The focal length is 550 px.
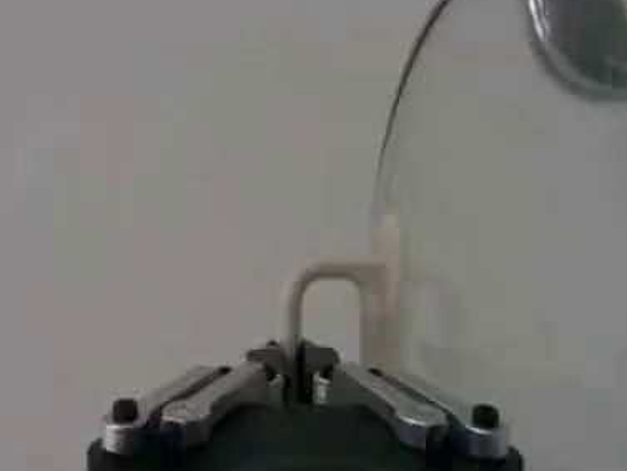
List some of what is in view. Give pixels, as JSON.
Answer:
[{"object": "glass", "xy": [566, 207]}]

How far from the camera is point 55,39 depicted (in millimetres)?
464

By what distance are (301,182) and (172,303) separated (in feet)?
0.524

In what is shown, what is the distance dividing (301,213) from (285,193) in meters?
0.023

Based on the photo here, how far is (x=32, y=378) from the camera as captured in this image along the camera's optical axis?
49.3 cm

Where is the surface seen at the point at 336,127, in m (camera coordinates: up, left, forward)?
(0.095, -0.019, 0.481)

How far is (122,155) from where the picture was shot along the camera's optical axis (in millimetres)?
474

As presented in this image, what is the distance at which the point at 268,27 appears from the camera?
18.45 inches

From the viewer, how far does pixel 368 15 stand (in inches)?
18.60

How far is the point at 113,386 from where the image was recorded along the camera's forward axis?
49.5 cm

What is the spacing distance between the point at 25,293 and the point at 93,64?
0.219 metres

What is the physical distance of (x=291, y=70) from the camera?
18.64 inches

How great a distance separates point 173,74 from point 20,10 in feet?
0.499

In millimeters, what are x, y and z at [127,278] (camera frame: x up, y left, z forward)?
(-39, 169, 485)

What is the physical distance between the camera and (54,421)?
0.498 metres
